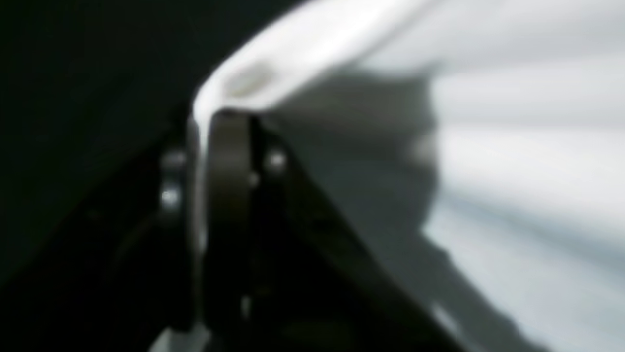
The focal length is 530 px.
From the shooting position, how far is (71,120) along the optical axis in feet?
0.766

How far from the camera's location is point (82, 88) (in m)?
0.233

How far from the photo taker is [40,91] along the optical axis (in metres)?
0.242

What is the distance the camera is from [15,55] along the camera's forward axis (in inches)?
9.88

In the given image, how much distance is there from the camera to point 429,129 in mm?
166
